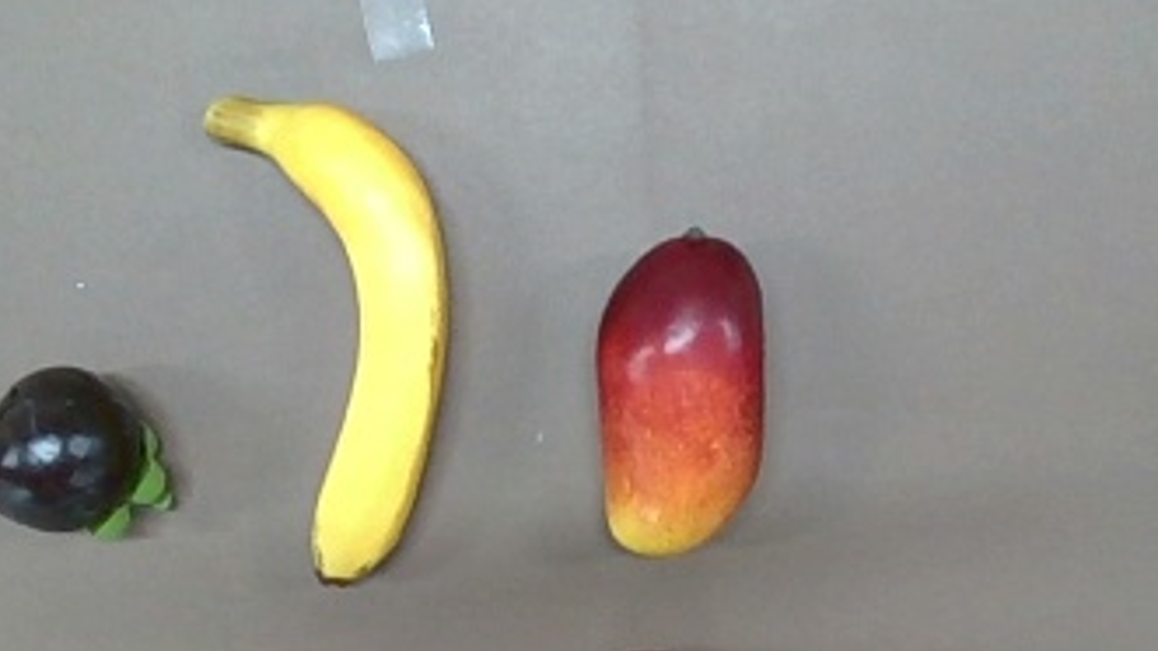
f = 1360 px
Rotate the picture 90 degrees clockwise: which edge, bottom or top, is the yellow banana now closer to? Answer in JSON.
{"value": "top"}
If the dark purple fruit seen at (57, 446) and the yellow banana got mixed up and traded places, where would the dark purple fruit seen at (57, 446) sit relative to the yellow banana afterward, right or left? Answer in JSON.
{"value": "right"}
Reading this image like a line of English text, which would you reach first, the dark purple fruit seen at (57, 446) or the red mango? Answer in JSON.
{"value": "the dark purple fruit"}
